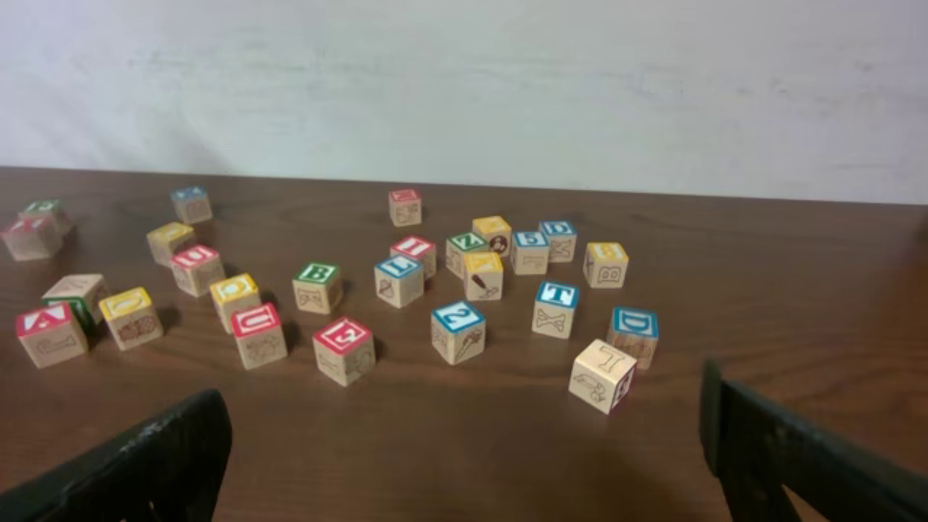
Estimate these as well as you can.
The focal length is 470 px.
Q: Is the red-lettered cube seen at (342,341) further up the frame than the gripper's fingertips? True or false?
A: True
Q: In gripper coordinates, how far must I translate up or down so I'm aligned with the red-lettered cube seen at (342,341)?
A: Down: 10.9 cm
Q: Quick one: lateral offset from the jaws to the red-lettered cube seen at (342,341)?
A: Left: 7.9 cm
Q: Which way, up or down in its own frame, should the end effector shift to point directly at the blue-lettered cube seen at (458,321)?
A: Down
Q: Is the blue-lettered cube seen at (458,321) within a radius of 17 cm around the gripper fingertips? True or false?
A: False
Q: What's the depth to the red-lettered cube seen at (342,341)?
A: 31.4 cm
